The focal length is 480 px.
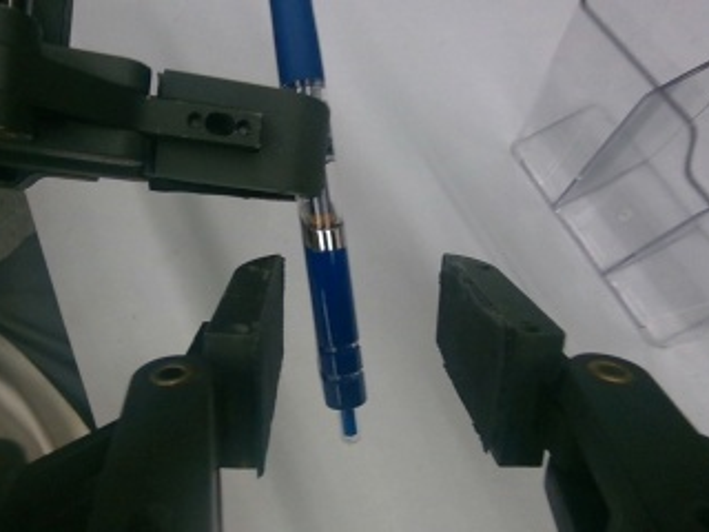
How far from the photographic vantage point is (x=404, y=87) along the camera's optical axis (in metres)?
0.284

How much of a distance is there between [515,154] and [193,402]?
9.67 inches

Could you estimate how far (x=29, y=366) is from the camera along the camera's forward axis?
271 mm

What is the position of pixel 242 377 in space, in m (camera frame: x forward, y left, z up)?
(0.072, 0.017, -0.017)

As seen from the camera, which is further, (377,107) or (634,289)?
(377,107)

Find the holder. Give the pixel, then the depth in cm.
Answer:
(672, 189), 17.4 cm

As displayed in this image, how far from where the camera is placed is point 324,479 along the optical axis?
22.5cm

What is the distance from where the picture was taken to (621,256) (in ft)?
0.748

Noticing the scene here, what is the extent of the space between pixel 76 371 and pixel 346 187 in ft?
0.627

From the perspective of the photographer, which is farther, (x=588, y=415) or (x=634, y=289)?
(x=634, y=289)

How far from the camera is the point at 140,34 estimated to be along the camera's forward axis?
310mm

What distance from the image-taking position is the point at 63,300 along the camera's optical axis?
0.857 ft

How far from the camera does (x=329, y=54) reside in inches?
11.67

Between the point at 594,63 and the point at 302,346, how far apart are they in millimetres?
173

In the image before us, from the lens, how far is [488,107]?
27.6cm

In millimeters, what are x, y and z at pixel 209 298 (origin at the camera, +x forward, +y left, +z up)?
(255, 79, -17)

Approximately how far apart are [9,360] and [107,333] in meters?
0.077

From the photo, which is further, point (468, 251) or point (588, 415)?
point (468, 251)

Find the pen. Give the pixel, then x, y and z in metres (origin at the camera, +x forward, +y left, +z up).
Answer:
[333,309], at (0.128, 0.006, -0.011)
